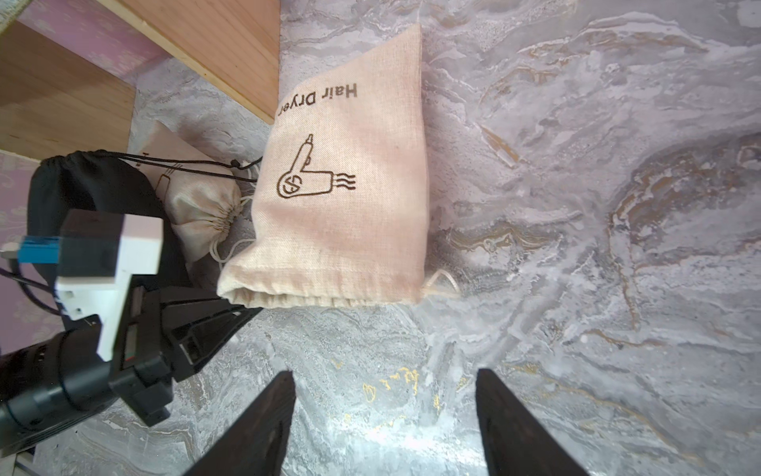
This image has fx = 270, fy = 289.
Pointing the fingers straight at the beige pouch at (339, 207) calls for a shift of 1.4 inches to the left and 0.3 inches up.
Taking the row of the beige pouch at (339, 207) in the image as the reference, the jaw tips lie below it.
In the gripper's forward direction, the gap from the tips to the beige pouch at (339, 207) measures 5.6 inches.
